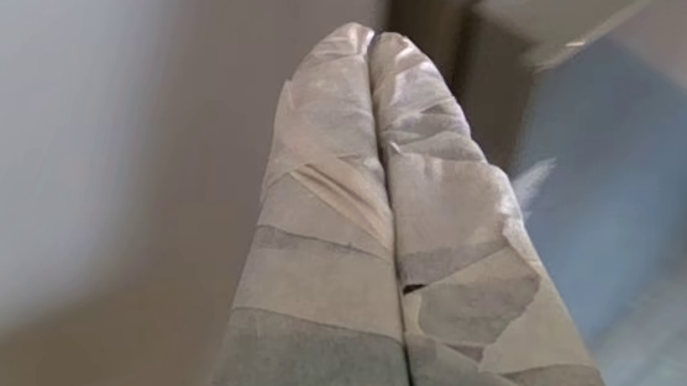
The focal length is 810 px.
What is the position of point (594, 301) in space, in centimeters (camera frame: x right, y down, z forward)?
(30.0, 12.6, 99.0)

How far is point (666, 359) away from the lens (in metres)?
1.219

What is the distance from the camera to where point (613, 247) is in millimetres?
856

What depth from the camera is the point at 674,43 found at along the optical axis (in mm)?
555

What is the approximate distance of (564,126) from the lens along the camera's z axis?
19.68 inches

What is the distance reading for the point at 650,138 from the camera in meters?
0.672

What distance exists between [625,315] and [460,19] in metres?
0.911

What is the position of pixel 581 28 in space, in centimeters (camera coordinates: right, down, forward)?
(13.3, -9.3, 44.7)

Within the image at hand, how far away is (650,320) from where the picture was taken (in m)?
1.255

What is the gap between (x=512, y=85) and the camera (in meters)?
0.443

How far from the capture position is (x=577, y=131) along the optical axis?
52.6 cm

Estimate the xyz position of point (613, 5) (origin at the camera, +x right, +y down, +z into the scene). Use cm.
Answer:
(15.7, -11.0, 46.2)

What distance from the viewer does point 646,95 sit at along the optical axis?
0.588 meters
